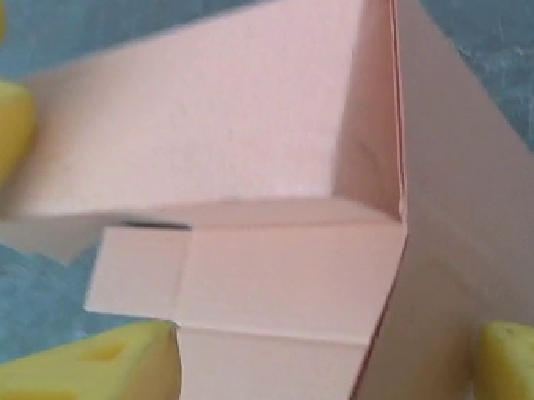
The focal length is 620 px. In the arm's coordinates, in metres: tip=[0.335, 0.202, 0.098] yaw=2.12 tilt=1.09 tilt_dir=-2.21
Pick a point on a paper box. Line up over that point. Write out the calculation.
Paper box: pixel (303, 187)
Going straight down, the gripper lands at: (525, 393)
Error right in the image: about 0.006 m, ignoring height (the point only appears left of the landing spot because of the viewpoint)
Error up in the image: about 0.020 m
Image right, in the arm's axes = (cos(yaw), sin(yaw)) = (cos(2.12), sin(2.12)) = (-0.522, 0.853)
Image up, in the arm's axes = (-sin(yaw), cos(yaw)) = (-0.853, -0.522)
Move = error right * image right + error up * image up = 0.006 * (-0.522, 0.853) + 0.020 * (-0.853, -0.522) = (-0.020, -0.005) m
New position = tip + move = (0.335, 0.202) + (-0.020, -0.005) = (0.315, 0.197) m
Distance to move = sqrt((-0.020)^2 + (-0.005)^2) = 0.021 m
Lined up already (within 0.02 m)? 0.021 >= 0.02, so no
